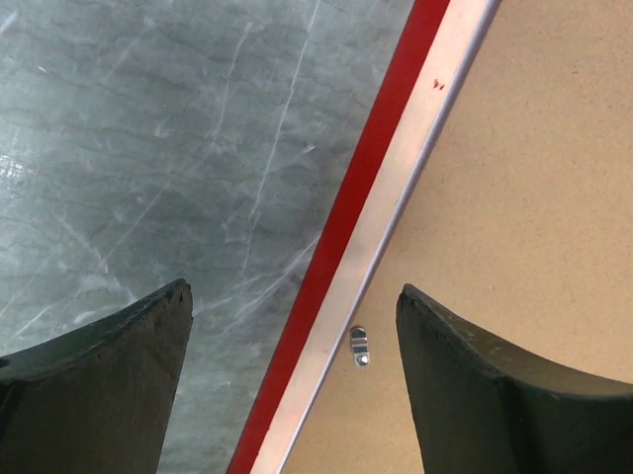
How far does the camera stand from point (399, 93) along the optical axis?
173 millimetres

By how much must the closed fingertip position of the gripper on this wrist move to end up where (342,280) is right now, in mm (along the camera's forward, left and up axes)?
(52, -20, -2)

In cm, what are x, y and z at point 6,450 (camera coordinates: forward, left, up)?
(5.9, 4.4, -3.0)

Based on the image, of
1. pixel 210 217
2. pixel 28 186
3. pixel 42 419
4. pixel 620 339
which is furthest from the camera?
pixel 620 339

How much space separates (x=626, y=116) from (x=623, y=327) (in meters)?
0.12

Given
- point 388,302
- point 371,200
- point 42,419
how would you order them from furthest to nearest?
1. point 388,302
2. point 371,200
3. point 42,419

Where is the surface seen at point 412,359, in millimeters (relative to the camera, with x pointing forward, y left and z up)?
(124, -28, -36)

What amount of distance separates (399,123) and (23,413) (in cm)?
15.8

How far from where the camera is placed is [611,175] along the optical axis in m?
0.21

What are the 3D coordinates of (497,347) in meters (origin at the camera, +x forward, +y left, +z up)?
(0.090, -0.038, -0.023)

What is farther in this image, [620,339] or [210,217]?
[620,339]

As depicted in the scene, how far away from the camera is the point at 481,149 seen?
0.19 metres

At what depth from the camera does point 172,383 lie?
12.8cm

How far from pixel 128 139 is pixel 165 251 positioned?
4.5cm

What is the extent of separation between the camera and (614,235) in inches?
8.57

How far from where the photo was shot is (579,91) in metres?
0.19

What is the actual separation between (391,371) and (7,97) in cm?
20.3

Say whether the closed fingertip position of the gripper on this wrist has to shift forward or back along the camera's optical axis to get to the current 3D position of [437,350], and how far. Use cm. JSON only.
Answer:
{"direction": "back", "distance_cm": 4.8}

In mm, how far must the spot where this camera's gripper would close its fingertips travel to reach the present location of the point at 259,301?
49

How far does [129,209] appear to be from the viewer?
15.2 centimetres

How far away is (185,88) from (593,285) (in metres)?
0.22

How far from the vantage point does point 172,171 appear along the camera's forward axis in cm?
15.2

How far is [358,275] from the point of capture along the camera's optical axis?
0.20 m

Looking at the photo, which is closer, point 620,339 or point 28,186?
point 28,186

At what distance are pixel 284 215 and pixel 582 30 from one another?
149 mm

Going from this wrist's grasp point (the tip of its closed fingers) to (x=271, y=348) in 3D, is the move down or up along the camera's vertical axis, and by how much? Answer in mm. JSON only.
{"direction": "down", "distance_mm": 36}
